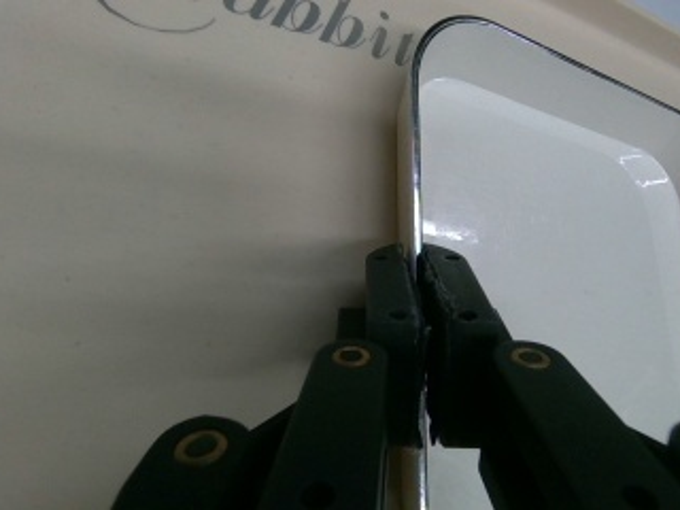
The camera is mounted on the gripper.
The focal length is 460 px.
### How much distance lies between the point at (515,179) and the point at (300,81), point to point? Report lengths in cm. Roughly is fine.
8

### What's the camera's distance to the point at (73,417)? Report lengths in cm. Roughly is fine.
9

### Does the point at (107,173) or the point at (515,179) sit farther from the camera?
point at (515,179)

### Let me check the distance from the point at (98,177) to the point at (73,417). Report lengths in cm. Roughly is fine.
5

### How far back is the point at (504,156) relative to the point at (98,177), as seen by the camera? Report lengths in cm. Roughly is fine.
5

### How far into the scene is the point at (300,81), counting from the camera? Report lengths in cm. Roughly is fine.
13

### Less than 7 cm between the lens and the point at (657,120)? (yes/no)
No

